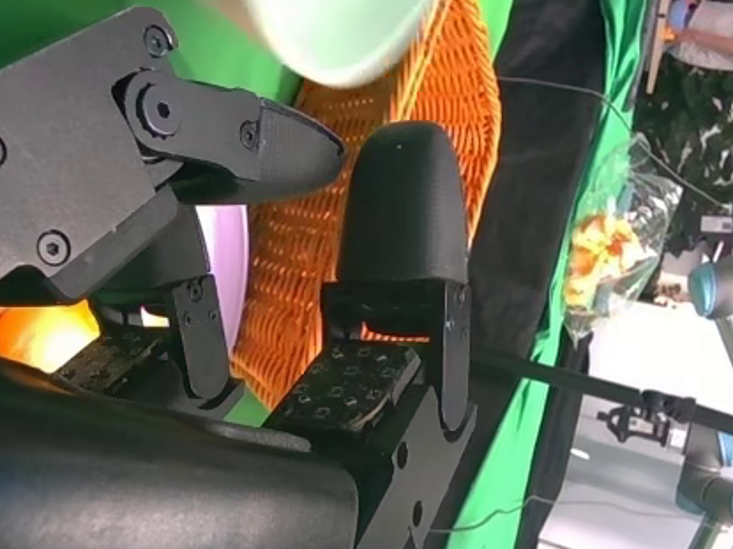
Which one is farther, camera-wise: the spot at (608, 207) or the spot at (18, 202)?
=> spot at (608, 207)
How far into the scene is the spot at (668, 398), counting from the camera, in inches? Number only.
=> 34.1
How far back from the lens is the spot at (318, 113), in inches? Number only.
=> 15.0
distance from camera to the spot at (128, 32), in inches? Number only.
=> 4.9
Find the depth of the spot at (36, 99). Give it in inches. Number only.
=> 4.2
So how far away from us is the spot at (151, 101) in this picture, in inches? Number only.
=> 5.0
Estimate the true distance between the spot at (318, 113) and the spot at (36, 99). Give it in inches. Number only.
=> 11.1
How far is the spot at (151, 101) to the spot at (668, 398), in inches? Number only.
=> 34.5
